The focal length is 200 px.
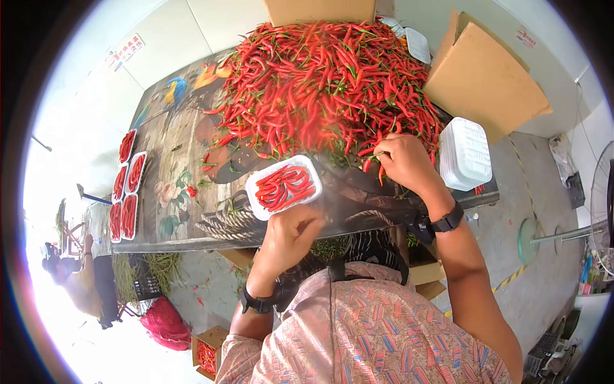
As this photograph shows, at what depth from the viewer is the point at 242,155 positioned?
0.393m

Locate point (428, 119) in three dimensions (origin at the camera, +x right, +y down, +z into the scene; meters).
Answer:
(0.249, -0.201, 0.392)

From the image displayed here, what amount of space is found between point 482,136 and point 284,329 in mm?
503

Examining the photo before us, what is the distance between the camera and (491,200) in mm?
374

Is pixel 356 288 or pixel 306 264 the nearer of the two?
pixel 356 288

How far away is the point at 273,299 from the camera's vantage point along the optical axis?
0.989 ft

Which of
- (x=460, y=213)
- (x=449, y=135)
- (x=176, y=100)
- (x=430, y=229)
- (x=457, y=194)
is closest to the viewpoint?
(x=460, y=213)

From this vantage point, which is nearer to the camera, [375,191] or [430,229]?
[430,229]

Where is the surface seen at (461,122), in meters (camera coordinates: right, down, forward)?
(0.278, -0.163, 0.302)

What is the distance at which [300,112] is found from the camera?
1.187 feet

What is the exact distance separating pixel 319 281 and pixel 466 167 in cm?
37.4

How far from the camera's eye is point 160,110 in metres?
0.440

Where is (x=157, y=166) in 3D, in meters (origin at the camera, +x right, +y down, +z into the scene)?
(-0.469, -0.104, 0.394)

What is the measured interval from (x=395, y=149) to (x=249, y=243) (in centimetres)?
30.9

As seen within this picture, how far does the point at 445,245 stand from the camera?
10.68 inches

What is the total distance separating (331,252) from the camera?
1049 millimetres

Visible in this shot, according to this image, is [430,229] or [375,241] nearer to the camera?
[430,229]

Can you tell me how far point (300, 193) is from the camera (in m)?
0.364

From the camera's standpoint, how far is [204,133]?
410 millimetres

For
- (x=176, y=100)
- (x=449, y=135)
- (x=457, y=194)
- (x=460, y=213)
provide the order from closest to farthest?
(x=460, y=213) < (x=449, y=135) < (x=457, y=194) < (x=176, y=100)

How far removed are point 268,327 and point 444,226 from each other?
34.2 centimetres

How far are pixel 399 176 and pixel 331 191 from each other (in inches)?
5.43

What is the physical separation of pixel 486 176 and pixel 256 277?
45.4 cm
